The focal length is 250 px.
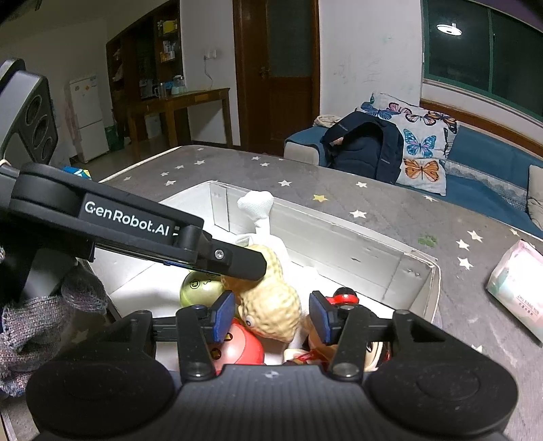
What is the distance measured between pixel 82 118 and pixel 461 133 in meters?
4.692

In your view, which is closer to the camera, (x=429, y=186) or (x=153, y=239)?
(x=153, y=239)

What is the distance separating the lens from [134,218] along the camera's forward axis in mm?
81

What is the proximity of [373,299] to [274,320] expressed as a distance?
13.1 cm

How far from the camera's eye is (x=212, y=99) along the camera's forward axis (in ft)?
6.800

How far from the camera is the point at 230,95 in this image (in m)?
2.181

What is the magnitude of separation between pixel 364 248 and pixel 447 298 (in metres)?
0.126

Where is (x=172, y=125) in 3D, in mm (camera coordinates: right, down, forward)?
(-816, -911, 1828)

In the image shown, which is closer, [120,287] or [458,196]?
[120,287]

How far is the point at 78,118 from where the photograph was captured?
2774mm

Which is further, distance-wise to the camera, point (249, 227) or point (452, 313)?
point (249, 227)

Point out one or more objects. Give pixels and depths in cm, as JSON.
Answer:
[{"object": "white box", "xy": [417, 265], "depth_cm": 18.3}, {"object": "red round toy", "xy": [237, 346], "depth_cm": 13.9}, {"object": "white stuffed toy", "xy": [258, 207], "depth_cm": 25.4}, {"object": "tan peanut toy", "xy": [271, 305], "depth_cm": 14.8}, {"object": "butterfly cushion", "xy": [420, 145], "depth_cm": 118.0}, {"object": "green ball toy", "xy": [200, 288], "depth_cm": 18.8}]

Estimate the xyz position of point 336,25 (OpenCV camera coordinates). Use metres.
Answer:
(0.479, -1.554, 1.340)

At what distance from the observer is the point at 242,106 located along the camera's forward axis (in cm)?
217.7

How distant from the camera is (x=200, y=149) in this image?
683mm

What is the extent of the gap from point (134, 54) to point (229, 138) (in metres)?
2.587

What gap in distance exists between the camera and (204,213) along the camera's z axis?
12.73 inches

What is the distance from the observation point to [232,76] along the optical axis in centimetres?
205.0
